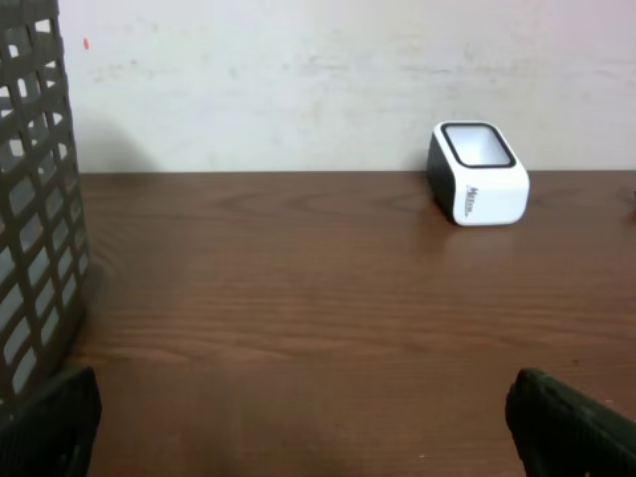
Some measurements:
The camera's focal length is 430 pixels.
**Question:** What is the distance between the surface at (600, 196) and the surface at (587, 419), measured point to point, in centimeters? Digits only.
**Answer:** 62.2

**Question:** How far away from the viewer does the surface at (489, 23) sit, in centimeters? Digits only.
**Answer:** 54.4

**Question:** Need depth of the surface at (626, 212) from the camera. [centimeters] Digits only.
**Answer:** 54.9

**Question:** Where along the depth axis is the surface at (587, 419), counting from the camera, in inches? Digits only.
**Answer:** 2.8

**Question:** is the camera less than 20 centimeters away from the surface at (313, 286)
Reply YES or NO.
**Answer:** NO

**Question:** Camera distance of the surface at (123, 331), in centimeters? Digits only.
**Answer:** 33.1

